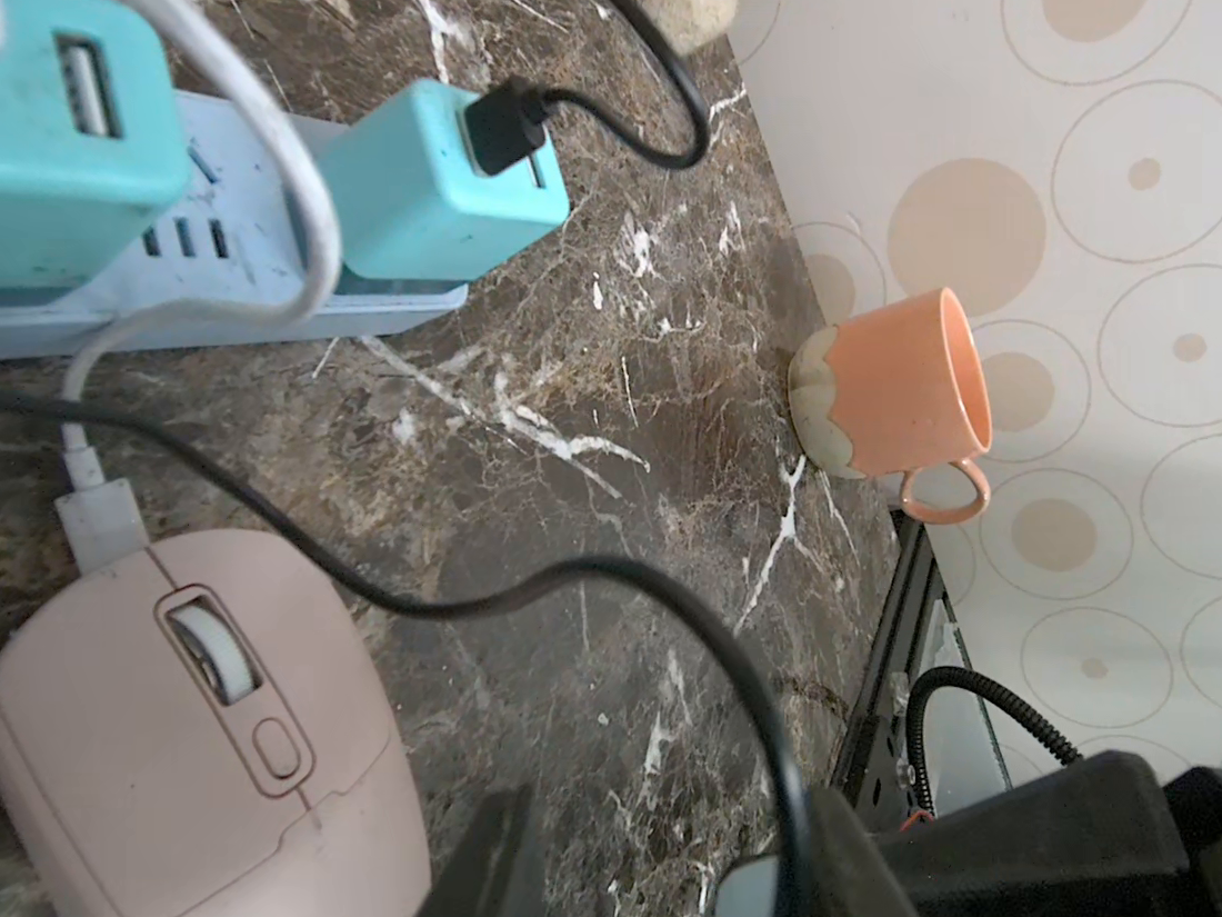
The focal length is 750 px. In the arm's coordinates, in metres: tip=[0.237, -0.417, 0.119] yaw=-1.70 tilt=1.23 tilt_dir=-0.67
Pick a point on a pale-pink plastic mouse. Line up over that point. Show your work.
Pale-pink plastic mouse: at (204, 760)
Where the gripper would land: (326, 825)
Offset right in the image ≈ -0.020 m
Offset up in the image ≈ 0.008 m
Image right, in the arm's axes = (cos(yaw), sin(yaw)) = (cos(-1.70), sin(-1.70)) = (-0.129, -0.992)
Image up, in the arm's axes = (-sin(yaw), cos(yaw)) = (0.992, -0.129)
Move = offset right × image right + offset up × image up = -0.020 × (-0.129, -0.992) + 0.008 × (0.992, -0.129) = (0.011, 0.019) m
Target = tip + move = (0.237, -0.417) + (0.011, 0.019) = (0.248, -0.398) m
Distance to move = √(0.011² + 0.019²) = 0.022 m
Lined up to begin with (within 0.02 m)? 0.022 ≥ 0.02, so no
